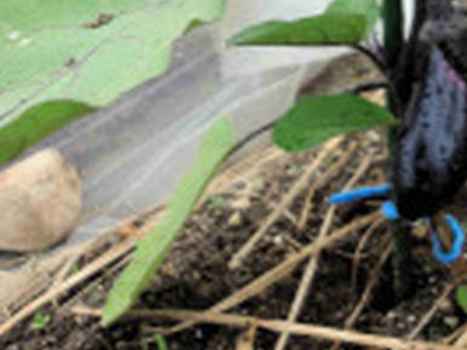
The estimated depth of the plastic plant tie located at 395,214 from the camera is 79.1 centimeters.
